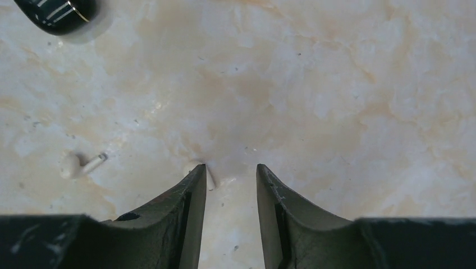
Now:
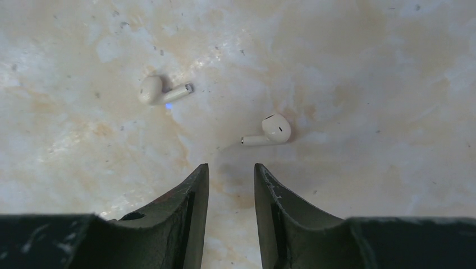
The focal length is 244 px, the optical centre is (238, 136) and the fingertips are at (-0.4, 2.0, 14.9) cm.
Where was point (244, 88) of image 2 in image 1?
[145, 145]
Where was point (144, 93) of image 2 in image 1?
[65, 171]
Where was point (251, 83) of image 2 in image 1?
[149, 140]
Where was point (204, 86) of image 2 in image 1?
[114, 152]
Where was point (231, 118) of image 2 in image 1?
[142, 169]
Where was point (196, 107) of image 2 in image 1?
[112, 169]
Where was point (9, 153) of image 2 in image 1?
out of view
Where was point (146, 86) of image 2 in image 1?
[66, 165]
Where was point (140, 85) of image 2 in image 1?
[60, 166]
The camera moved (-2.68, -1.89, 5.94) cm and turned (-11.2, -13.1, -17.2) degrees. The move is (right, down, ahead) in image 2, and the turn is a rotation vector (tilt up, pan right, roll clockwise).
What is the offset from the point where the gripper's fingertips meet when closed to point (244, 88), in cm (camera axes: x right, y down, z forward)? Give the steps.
Same point in image 1: (145, 145)
Lens distortion: small
Corrected for the turn = (145, 145) rotated by (11.2, 13.1, 17.2) degrees = (211, 79)
Disparity in x = 211 − 244 = -33 px
Pixels from centre = 211 − 238 = -27 px
Depth = (focal length × move right − pixels from centre × move ahead) / disparity = (244 × (-2.68) − (-27) × 5.94) / (-33) = (-653.92 − (-160.38)) / (-33) = -493.54 / (-33) = 15.0 cm
Right of the camera = (x − centre x) × depth / focal length = (244 − 238) × 15.0 / 244 = 0.4 cm
Down from the camera = (y − centre y) × depth / focal length = (88 − 136) × 15.0 / 244 = -3.0 cm
Offset = (right, down, depth) − fingertips = (0.4, -3.0, 15.0) − (-0.4, 2.0, 14.9) = (0.8, -5.0, 0.1) cm
Between the fingers? no
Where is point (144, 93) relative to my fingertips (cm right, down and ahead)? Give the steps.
Same point in image 1: (65, 171)
Lens distortion: small
Corrected for the turn = (65, 171) rotated by (11.2, 13.1, 17.2) degrees = (141, 83)
Disparity in y = 83 − 93 = -10 px
Pixels from centre = 83 − 136 = -53 px
Depth = (focal length × move down − pixels from centre × move ahead) / disparity = (244 × (-1.89) − (-53) × 5.94) / (-10) = (-461.16 − (-314.82)) / (-10) = -146.34 / (-10) = 14.6 cm
Right of the camera = (x − centre x) × depth / focal length = (144 − 238) × 14.6 / 244 = -5.6 cm
Down from the camera = (y − centre y) × depth / focal length = (93 − 136) × 14.6 / 244 = -2.6 cm
Offset = (right, down, depth) − fingertips = (-5.6, -2.6, 14.6) − (-0.4, 2.0, 14.9) = (-5.2, -4.6, -0.3) cm
Between the fingers? no
